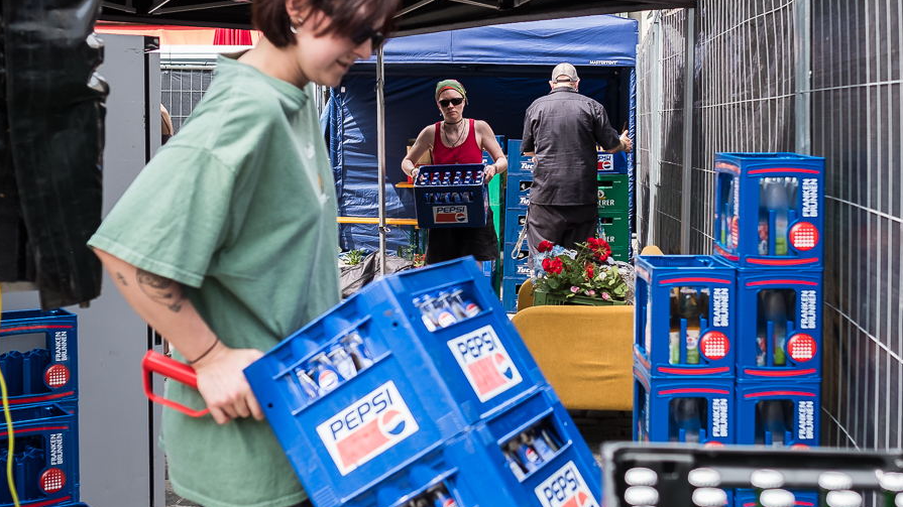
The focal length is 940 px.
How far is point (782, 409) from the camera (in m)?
3.605
